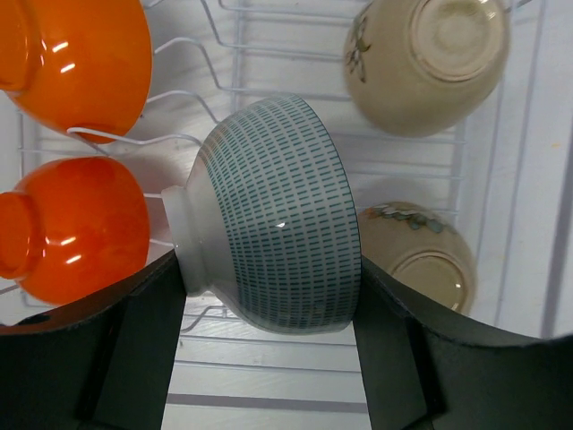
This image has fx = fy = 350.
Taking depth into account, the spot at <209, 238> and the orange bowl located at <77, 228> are 5 inches apart.
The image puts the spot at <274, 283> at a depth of 5 inches.
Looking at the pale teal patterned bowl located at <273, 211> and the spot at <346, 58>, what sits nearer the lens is the pale teal patterned bowl located at <273, 211>.
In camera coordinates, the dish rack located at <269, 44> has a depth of 12 inches.
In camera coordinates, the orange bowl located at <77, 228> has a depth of 8 inches.
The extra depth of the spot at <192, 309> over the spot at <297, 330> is 8 inches.
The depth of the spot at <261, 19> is 11 inches.
